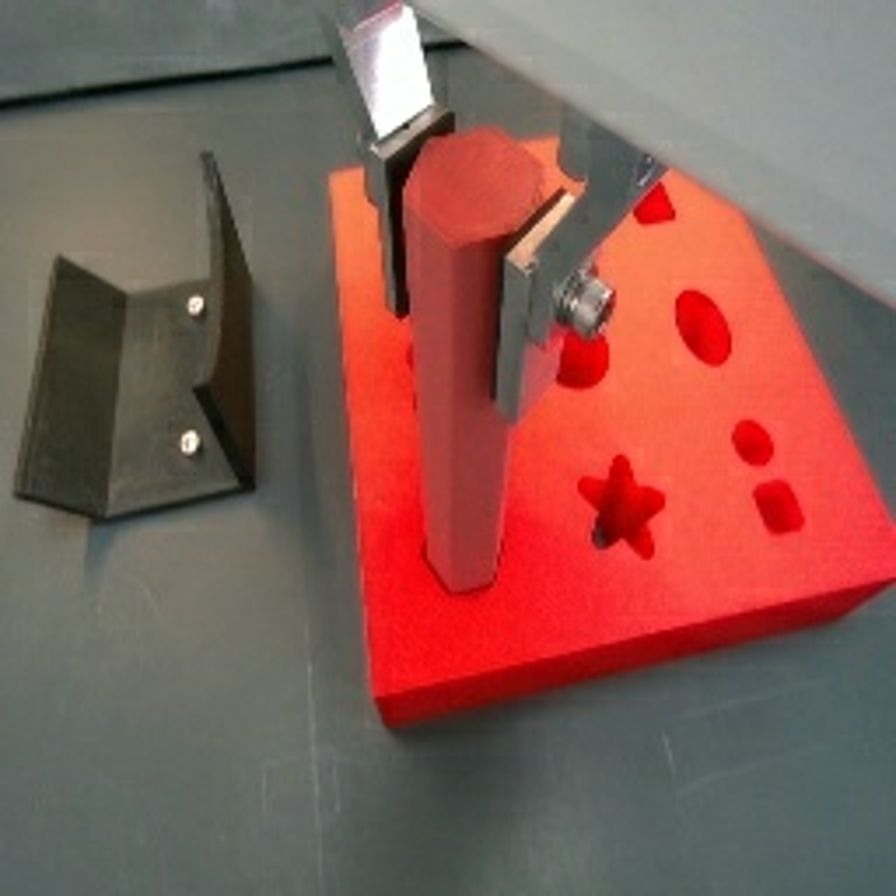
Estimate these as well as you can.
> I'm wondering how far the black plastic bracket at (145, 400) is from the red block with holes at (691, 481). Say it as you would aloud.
Twenty-nine centimetres
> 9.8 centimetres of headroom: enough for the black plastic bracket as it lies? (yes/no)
Yes
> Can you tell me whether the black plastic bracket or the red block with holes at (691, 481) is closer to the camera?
The red block with holes
